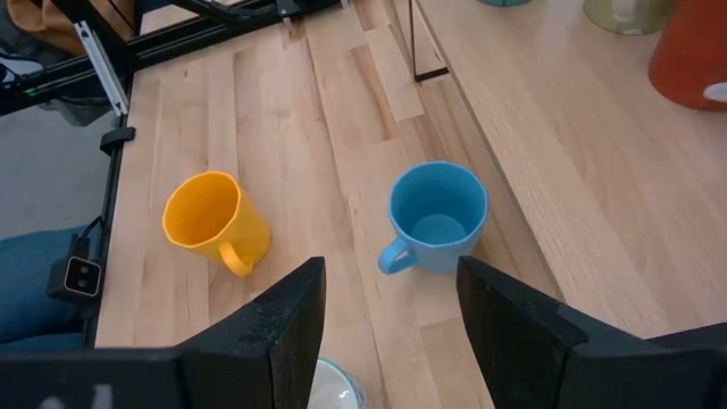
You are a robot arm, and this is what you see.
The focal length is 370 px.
Panning a tight window horizontally from the yellow mug at x=239, y=240 toward the handle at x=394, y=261: is that a pan to the left or right?
right

To place a cup beside the yellow mug at x=239, y=240 on the side away from the handle, should it go right or left of the yellow mug at x=239, y=240 in the image?
left

From the camera's view, which side of the gripper is the blue mug at x=437, y=203 on, left or right?
right

